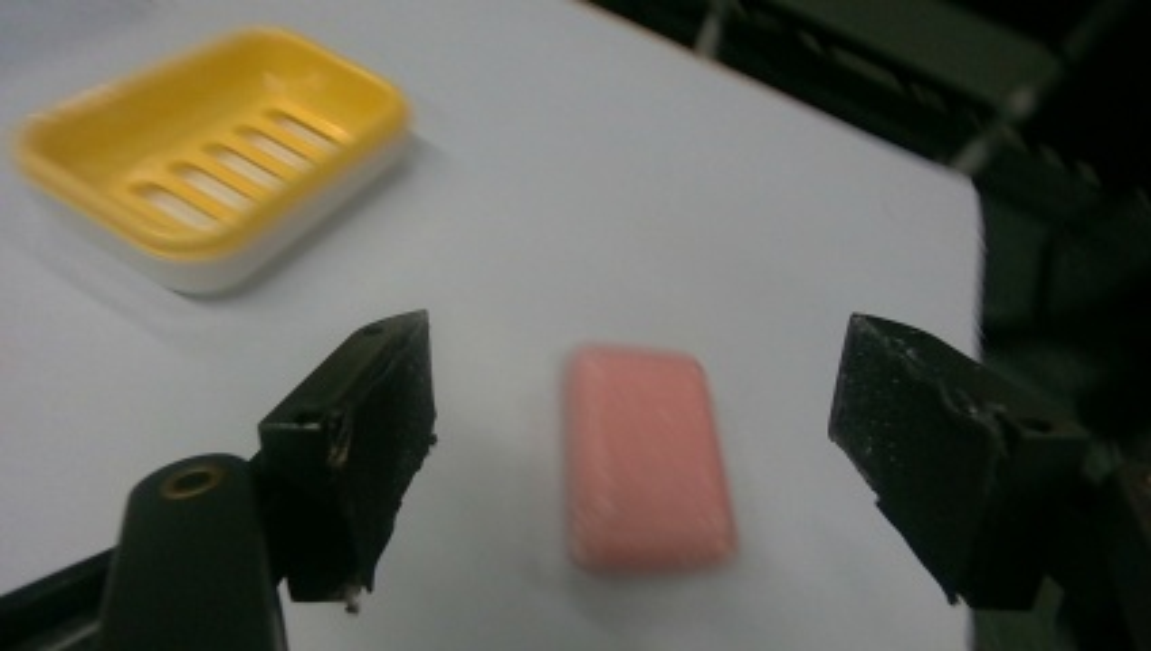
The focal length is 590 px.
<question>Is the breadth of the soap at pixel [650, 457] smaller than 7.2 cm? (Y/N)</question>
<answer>Y</answer>
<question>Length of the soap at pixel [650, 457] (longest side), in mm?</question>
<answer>78 mm</answer>
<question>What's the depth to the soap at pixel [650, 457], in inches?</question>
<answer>7.7 in</answer>
